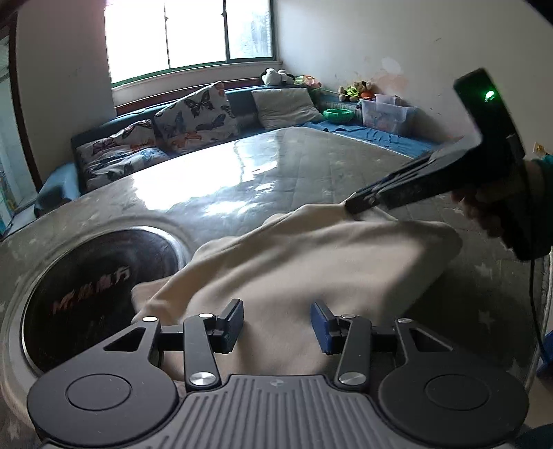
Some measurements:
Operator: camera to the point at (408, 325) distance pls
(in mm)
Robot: ~89 mm
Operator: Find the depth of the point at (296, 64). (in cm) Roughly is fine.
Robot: ~243 cm
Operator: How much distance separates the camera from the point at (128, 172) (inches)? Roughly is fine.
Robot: ~52 in
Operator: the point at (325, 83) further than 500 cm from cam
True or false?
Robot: False
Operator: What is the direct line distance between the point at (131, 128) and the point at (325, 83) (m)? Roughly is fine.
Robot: ~1.93 m
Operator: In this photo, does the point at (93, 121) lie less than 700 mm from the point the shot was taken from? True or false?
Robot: False
